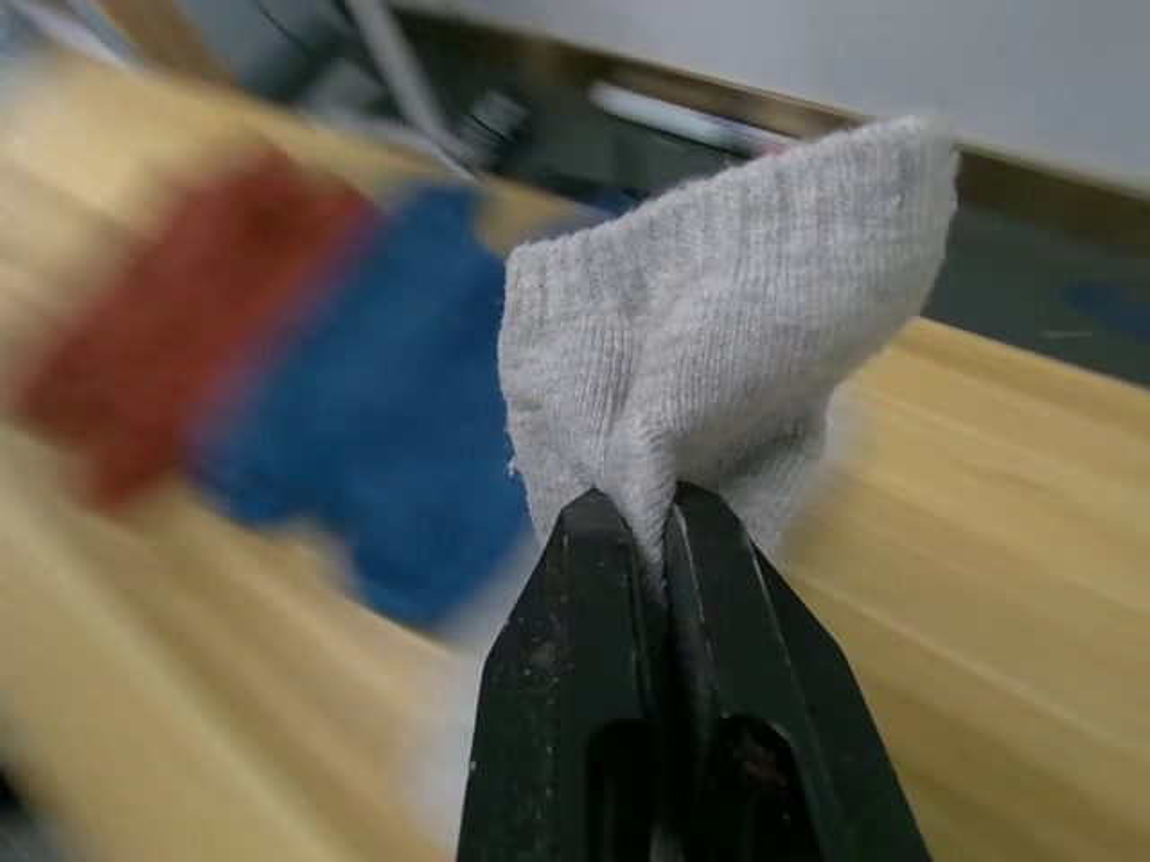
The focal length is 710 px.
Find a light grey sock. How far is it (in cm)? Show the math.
Position in the image: (680, 336)
Edge pixels: (511, 435), (921, 306)
Apparent size = √((921 − 511)² + (435 − 306)²) = 430 px
Physical size ≈ 6.0 cm
Depth = focal length × physical size / apparent size = 710 × 6.0 / 430 = 9.9 cm
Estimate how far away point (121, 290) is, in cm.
35.6
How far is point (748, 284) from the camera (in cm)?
8.7
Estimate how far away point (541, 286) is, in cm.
10.7
